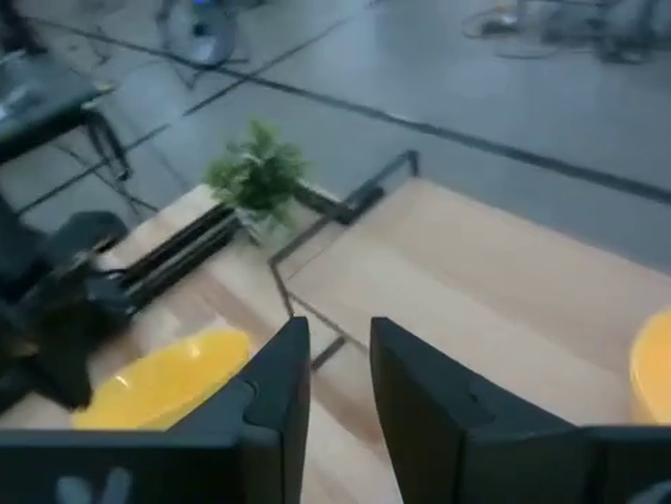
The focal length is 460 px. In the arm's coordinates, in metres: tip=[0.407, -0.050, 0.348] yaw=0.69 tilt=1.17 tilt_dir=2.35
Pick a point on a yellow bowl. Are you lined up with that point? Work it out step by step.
Yellow bowl: at (171, 380)
Spot straight below the gripper: below the image
Error right in the image ≈ -0.144 m
Error up in the image ≈ 0.114 m
Image right, in the arm's axes = (cos(yaw), sin(yaw)) = (cos(0.69), sin(0.69)) = (0.771, 0.637)
Image up, in the arm's axes = (-sin(yaw), cos(yaw)) = (-0.637, 0.771)
Move = error right × image right + error up × image up = -0.144 × (0.771, 0.637) + 0.114 × (-0.637, 0.771) = (-0.184, -0.004) m
Target = tip + move = (0.407, -0.050) + (-0.184, -0.004) = (0.223, -0.054) m
Distance to move = √((-0.184)² + (-0.004)²) = 0.184 m
Lined up (within 0.02 m)? 0.184 ≥ 0.02, so no
